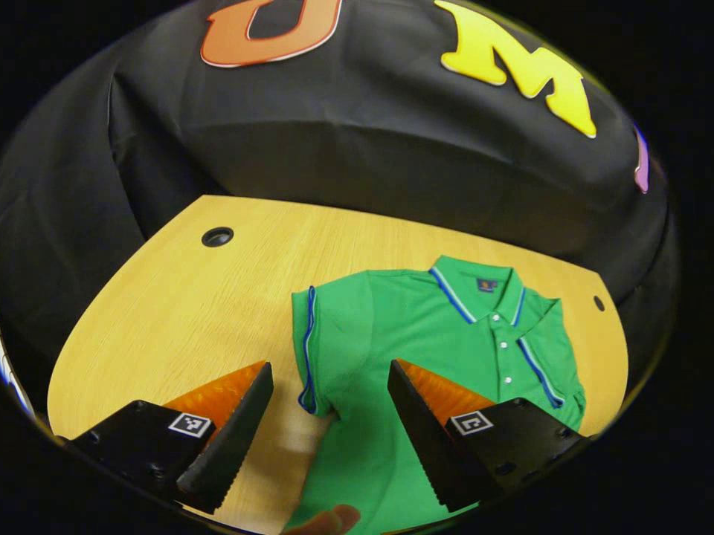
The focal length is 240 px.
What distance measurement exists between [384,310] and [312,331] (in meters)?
0.086

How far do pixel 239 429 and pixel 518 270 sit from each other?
459 mm

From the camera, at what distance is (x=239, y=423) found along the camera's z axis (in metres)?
0.074

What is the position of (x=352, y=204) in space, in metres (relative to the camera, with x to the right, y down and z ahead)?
(-0.007, -0.131, 0.423)

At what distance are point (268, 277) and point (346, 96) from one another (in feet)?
1.081

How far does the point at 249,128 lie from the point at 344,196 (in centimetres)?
22.6

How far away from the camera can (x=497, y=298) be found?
30.1cm

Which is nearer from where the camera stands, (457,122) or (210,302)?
(210,302)

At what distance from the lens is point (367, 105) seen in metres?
0.285

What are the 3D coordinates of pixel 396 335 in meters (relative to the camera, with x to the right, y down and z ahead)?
(0.042, 0.081, 0.239)

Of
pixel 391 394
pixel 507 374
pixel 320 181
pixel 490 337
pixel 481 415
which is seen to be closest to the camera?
pixel 481 415

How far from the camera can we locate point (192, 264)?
278 mm

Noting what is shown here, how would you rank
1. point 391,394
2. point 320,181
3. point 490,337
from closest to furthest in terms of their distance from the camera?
point 391,394, point 490,337, point 320,181

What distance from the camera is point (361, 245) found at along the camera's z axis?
0.355 m

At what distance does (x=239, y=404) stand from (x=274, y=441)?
0.108 metres

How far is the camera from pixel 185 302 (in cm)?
22.8

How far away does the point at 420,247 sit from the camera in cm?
37.2

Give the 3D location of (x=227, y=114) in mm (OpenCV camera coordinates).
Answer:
(-214, -308, 287)

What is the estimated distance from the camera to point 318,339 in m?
0.222

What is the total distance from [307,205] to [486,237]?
0.360 metres

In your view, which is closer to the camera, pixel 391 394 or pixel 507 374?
pixel 391 394

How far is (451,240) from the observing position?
1.316ft

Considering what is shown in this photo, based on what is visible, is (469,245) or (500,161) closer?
(500,161)
